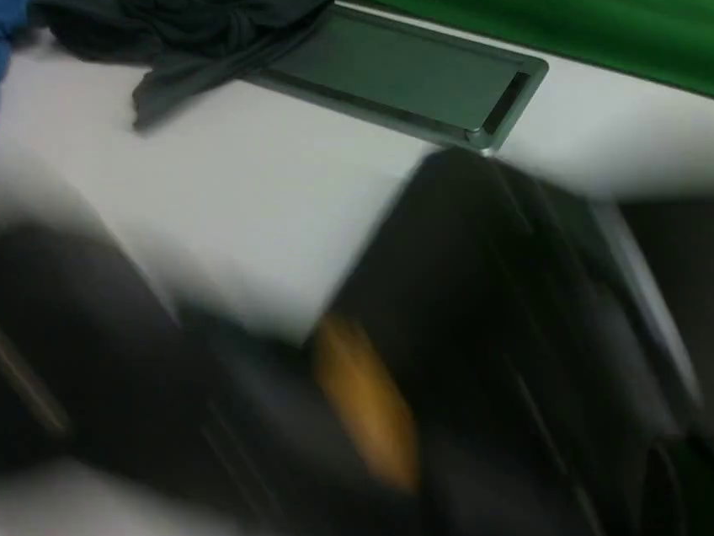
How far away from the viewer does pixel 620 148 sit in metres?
0.565

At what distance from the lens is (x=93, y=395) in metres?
0.196

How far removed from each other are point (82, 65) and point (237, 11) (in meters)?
0.173

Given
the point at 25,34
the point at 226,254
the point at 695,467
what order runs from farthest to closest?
the point at 25,34, the point at 226,254, the point at 695,467

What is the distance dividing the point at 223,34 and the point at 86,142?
0.479 ft

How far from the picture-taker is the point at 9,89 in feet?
2.409

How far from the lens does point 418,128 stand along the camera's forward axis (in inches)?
23.91

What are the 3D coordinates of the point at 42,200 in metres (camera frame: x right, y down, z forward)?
(-0.248, -0.053, 0.642)

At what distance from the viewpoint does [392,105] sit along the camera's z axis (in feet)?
2.046

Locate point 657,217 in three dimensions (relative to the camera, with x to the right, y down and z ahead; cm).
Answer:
(21.1, -3.6, 52.2)

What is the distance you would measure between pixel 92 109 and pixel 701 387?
546 mm

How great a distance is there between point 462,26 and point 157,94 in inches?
10.59

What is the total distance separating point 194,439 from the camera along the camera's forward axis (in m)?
0.208

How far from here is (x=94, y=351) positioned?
0.197 m

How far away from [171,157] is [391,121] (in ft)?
0.598

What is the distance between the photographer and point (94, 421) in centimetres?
19.6

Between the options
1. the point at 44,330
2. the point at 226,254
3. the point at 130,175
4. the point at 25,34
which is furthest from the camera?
the point at 25,34

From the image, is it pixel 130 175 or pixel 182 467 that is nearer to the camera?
pixel 182 467

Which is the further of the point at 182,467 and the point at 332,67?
the point at 332,67

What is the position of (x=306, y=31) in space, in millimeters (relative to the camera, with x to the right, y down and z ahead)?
(-44, -207, 686)

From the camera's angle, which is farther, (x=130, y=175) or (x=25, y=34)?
(x=25, y=34)

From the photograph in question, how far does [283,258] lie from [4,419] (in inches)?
14.81

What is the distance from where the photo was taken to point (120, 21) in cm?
69.0
